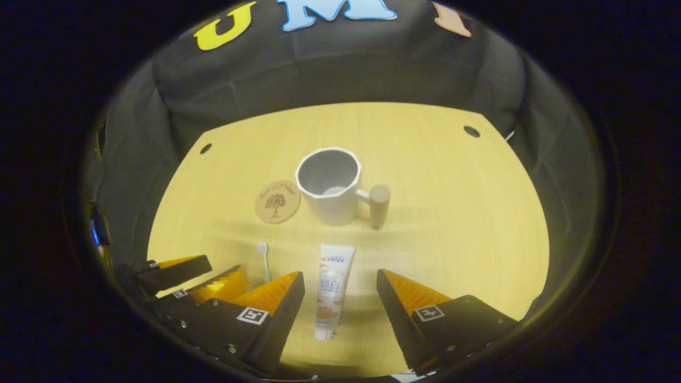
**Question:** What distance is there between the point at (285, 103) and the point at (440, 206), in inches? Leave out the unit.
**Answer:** 26.4

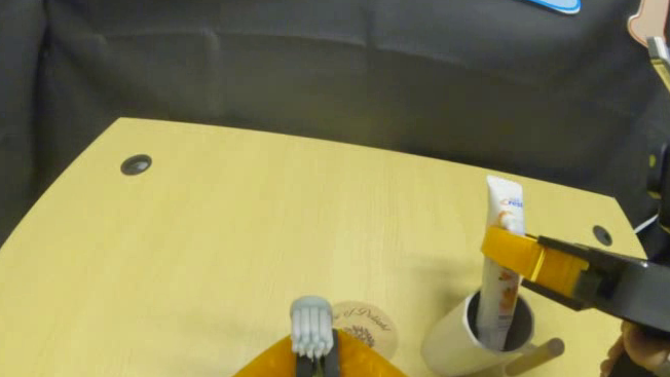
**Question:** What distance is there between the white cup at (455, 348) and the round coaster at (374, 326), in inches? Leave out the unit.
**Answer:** 4.1

